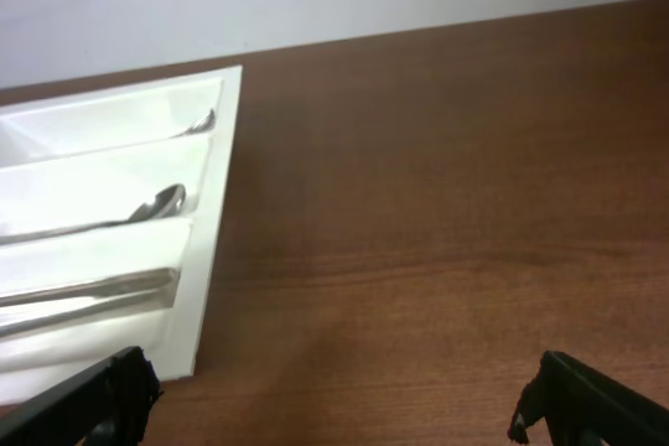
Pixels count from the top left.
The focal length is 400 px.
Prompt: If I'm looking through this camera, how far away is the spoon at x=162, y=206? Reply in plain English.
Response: The spoon at x=162, y=206 has a depth from the camera of 35.2 cm.

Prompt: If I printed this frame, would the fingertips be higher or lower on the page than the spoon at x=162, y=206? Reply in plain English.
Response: In the frame, the fingertips appear lower than the spoon at x=162, y=206.

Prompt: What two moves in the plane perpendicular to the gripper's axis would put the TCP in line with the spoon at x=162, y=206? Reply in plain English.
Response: The in-plane displacement from the gripper axis to the spoon at x=162, y=206 amounts to 15.9 cm left and 6.3 cm down.

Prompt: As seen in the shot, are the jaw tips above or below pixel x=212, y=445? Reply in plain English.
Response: In the shot, the jaw tips are above pixel x=212, y=445.

